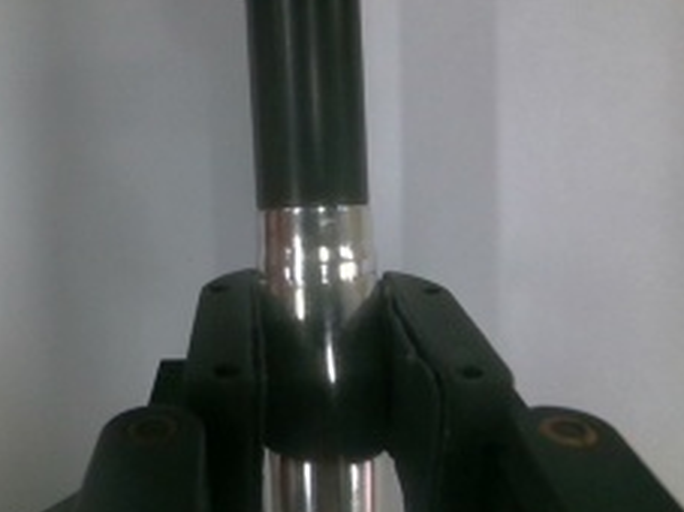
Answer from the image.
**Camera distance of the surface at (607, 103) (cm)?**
14.8 centimetres

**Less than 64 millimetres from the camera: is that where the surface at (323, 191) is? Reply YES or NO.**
NO

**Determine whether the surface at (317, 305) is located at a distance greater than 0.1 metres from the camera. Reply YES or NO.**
NO

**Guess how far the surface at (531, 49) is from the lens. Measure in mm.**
147 millimetres

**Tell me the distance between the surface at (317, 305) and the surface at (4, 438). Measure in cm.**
10.1 centimetres

